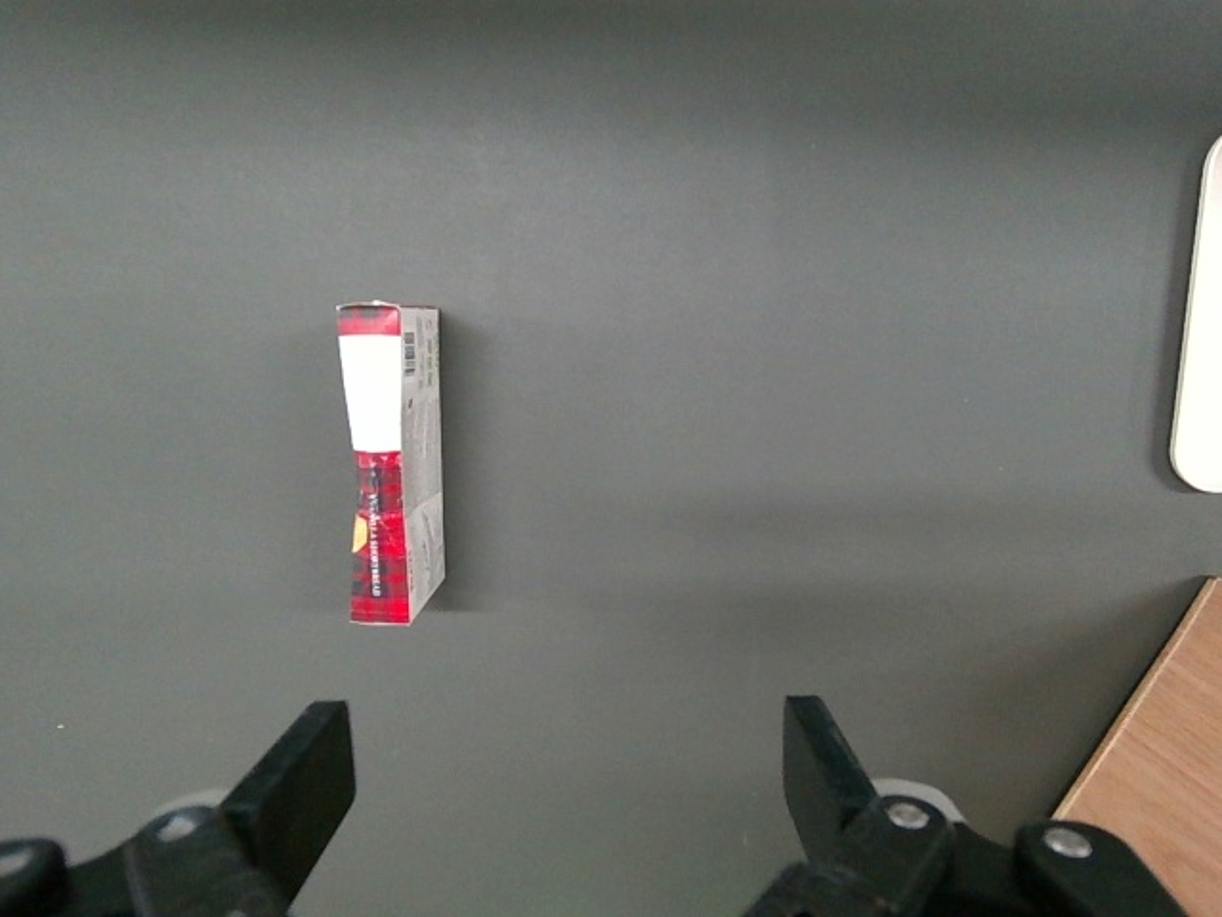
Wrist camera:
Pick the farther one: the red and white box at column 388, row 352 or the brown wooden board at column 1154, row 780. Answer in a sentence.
Between the brown wooden board at column 1154, row 780 and the red and white box at column 388, row 352, the one that lies farther from the camera is the brown wooden board.
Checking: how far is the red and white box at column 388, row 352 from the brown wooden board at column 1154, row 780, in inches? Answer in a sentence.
Measured point to point, the red and white box at column 388, row 352 and the brown wooden board at column 1154, row 780 are 23 inches apart.
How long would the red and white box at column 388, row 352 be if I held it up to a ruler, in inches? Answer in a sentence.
The estimate for the length of the red and white box at column 388, row 352 is 8 inches.
